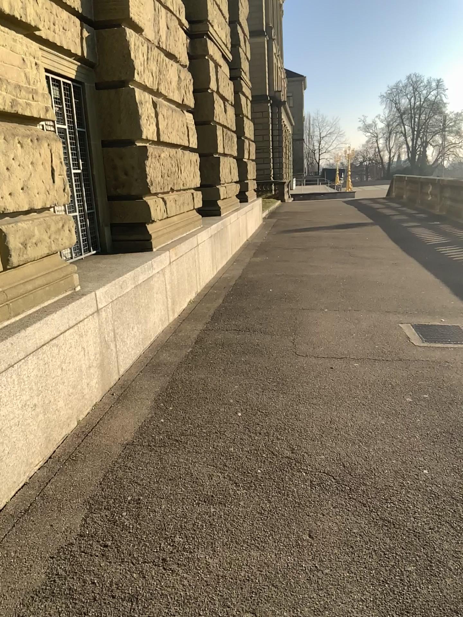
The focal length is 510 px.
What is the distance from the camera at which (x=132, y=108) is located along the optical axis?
486 centimetres

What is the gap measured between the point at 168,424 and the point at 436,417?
1.60m

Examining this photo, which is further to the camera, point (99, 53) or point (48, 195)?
point (99, 53)

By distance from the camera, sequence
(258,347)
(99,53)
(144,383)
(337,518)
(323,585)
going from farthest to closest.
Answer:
(99,53), (258,347), (144,383), (337,518), (323,585)

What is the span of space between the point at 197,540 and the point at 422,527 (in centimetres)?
94

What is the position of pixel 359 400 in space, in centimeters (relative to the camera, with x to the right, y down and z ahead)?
(84, 64, 332)

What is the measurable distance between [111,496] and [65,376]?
2.63 ft

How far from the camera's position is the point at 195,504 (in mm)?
2336

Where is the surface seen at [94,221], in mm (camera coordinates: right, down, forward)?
(-1296, -760, 4867)

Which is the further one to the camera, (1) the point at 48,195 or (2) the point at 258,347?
(2) the point at 258,347

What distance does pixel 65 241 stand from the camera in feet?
10.3

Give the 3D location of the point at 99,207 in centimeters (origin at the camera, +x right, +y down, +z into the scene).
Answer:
(-126, -90, 489)

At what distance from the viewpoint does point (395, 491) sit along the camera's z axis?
2395mm

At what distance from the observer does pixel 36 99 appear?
2.87 m

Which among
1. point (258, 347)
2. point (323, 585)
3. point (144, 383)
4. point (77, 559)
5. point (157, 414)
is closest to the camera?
point (323, 585)

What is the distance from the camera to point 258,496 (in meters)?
2.38

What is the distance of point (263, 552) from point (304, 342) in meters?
2.50

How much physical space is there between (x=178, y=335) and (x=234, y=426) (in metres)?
1.70

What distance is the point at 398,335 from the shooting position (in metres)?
4.52

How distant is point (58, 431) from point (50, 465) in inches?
9.4

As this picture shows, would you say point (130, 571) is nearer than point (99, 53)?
Yes

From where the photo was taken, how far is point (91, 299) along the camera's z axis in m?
3.20

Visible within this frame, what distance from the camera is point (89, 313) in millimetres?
3178
